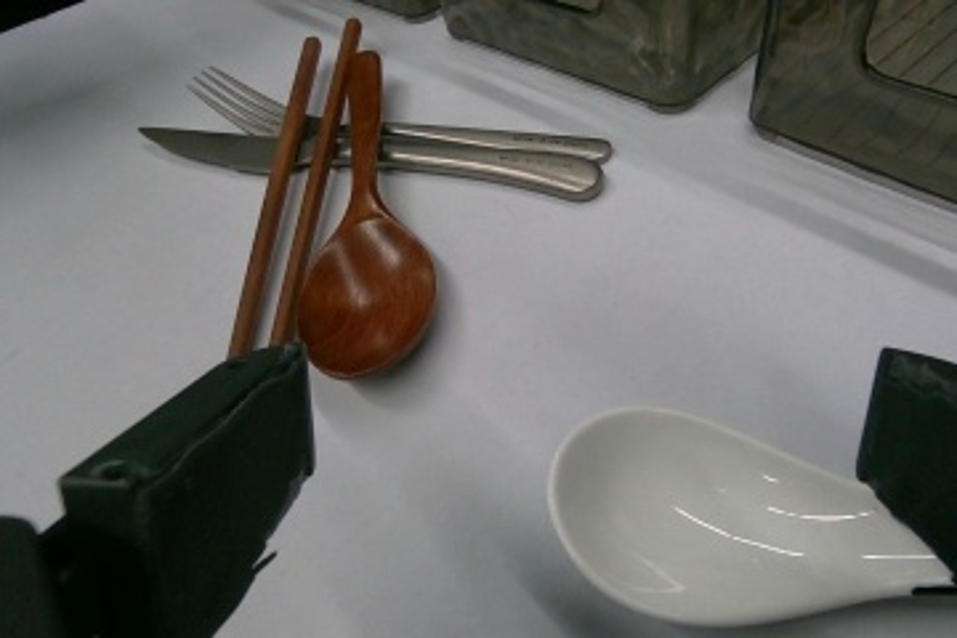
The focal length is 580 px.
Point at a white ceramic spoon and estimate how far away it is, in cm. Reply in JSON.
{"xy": [716, 532], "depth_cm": 11.6}
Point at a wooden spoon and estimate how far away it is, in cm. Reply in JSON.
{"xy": [368, 299], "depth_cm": 16.6}
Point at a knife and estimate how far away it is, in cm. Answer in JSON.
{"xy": [551, 174], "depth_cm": 20.3}
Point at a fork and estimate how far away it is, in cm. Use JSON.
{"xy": [245, 107], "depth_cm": 28.8}
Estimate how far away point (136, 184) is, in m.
0.261
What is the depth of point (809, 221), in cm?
17.4
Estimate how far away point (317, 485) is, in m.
0.146
